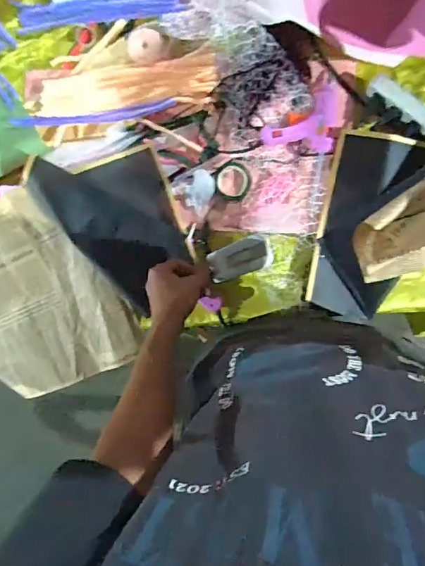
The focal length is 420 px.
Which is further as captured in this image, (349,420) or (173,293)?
(173,293)

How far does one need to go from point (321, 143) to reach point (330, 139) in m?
0.014

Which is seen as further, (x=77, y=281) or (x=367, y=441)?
(x=77, y=281)

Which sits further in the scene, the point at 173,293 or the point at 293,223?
the point at 293,223

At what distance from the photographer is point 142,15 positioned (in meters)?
0.699

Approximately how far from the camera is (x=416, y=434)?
30.8 centimetres

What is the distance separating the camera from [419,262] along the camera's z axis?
0.383 m

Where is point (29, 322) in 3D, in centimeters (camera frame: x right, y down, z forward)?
(-32.9, 7.1, 76.4)

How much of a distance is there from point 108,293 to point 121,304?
2.9 cm

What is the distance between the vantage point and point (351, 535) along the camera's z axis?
0.735ft

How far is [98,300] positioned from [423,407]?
53.6 cm

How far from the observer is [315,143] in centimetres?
64.4

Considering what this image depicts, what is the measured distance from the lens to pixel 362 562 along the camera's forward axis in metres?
0.208

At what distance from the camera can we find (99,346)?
748 millimetres

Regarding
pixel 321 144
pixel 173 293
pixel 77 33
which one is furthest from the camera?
pixel 77 33

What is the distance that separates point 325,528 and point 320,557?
0.063ft

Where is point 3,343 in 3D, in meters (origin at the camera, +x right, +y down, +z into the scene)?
(-0.387, 0.111, 0.785)

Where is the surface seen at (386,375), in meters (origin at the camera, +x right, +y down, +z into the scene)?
(0.159, 0.084, 0.385)

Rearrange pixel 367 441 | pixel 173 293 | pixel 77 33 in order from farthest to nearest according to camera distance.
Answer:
pixel 77 33 > pixel 173 293 > pixel 367 441

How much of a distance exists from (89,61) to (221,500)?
733 mm

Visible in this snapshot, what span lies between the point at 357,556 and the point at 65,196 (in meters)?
0.611

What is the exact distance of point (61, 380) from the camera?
775 millimetres

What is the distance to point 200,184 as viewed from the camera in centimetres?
68.0
